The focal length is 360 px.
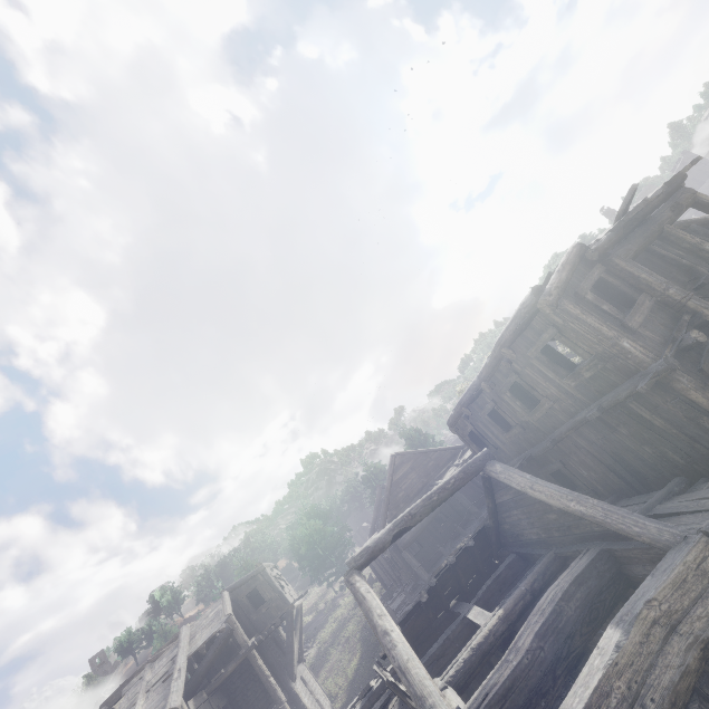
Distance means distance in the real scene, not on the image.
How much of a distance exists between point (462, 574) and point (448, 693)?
519 centimetres

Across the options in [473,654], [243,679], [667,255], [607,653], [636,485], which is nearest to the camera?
[607,653]

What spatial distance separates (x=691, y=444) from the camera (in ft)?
25.5

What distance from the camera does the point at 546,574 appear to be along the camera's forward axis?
29.1 feet

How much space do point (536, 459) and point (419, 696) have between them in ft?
28.6

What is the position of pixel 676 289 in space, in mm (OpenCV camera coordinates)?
(7556, -1512, 8397)

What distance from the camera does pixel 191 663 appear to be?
73.1 feet

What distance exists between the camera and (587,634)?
6.75m

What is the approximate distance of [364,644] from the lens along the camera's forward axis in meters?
25.4

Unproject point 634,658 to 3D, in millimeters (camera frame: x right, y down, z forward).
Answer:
(3707, 4019, 4728)

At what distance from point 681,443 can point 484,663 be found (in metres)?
6.66

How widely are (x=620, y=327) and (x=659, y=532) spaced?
429 cm

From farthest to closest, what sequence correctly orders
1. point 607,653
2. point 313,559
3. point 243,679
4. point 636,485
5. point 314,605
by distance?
point 314,605
point 313,559
point 243,679
point 636,485
point 607,653

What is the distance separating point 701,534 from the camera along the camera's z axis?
541 cm

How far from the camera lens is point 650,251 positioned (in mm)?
12360

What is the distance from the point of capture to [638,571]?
6.77 metres

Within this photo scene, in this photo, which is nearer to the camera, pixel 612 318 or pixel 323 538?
pixel 612 318

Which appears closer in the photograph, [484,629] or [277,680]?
[484,629]

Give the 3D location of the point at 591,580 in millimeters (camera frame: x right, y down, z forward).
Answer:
(4670, 4453, 7050)

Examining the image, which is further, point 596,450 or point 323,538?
point 323,538

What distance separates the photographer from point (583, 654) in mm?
6648

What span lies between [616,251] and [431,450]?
18.6m

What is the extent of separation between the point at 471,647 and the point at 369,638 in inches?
882
